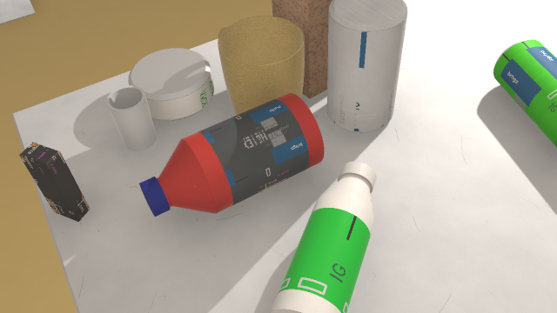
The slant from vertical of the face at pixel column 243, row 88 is 2°.
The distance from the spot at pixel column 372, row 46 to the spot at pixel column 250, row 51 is 0.147 m.
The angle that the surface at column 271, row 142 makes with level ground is 41°.
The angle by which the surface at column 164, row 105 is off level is 90°.
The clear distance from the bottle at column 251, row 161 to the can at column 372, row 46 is 0.046 m.
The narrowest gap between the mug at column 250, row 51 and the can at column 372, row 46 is 0.022 m.
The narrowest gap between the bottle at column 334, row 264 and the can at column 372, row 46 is 0.069 m.
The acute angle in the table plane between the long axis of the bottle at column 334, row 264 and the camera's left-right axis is 69°.
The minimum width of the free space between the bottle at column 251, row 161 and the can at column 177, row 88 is 0.073 m.
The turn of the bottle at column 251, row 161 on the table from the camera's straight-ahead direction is 63°.
